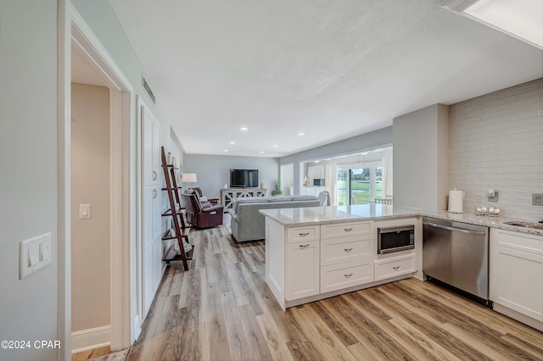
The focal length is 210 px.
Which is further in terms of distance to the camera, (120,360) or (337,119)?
(337,119)

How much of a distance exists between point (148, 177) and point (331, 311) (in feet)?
7.61

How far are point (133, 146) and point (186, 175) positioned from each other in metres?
5.10

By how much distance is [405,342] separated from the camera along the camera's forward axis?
5.57 feet

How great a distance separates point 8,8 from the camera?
1.95 ft

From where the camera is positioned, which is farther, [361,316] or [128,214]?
[361,316]

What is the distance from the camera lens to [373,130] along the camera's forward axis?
4535mm

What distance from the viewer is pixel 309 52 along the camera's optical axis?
1794 millimetres

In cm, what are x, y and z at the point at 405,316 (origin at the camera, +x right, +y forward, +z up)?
(132, 202, -134)

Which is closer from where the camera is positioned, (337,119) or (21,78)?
(21,78)

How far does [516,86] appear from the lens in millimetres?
2428

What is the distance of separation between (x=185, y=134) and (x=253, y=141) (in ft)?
6.06

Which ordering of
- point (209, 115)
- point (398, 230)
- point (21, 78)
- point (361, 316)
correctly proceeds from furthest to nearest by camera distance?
point (209, 115) > point (398, 230) > point (361, 316) > point (21, 78)

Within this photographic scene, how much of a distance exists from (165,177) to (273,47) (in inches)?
86.0

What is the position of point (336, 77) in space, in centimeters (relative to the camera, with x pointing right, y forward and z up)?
(71, 223, 112)

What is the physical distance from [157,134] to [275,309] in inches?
95.0

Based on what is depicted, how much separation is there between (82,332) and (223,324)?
1.10m

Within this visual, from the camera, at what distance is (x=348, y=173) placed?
7.25 metres

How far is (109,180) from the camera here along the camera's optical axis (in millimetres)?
1671

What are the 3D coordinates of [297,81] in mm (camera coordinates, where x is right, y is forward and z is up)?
(294, 2330, 1121)

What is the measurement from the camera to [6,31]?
0.58 metres

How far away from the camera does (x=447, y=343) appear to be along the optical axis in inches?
66.6

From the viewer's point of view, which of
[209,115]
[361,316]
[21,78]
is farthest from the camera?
[209,115]
